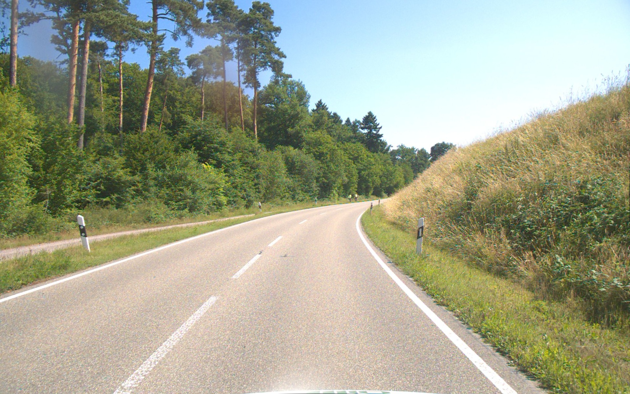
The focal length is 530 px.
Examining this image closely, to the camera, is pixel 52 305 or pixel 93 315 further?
pixel 52 305

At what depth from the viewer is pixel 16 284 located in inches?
331

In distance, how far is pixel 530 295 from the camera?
797 cm

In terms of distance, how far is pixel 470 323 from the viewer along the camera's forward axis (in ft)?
21.1

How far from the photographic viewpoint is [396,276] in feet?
33.2

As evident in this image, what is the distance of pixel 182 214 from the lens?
4199 centimetres

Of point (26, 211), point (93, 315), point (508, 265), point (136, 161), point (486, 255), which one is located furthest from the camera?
point (136, 161)

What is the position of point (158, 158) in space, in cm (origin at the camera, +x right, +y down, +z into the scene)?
(-1373, -287, 4512)

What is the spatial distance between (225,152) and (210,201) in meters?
11.6

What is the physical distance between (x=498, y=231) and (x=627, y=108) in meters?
4.88

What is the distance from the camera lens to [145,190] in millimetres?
43175

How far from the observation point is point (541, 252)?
10.4m

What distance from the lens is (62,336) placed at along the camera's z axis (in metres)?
5.69

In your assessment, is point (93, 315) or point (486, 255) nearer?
point (93, 315)

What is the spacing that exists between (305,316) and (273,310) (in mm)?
538

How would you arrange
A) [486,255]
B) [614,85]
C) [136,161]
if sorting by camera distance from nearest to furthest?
1. [486,255]
2. [614,85]
3. [136,161]

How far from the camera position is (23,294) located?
8.08 meters

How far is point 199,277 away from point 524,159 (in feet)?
33.8

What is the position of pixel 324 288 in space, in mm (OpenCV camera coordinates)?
(75, 1500, 8783)

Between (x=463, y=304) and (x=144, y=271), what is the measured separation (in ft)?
21.0

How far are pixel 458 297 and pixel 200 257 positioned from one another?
7.27 meters

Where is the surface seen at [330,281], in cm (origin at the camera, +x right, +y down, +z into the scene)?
(19, 149, 949)

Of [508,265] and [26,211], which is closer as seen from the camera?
[508,265]
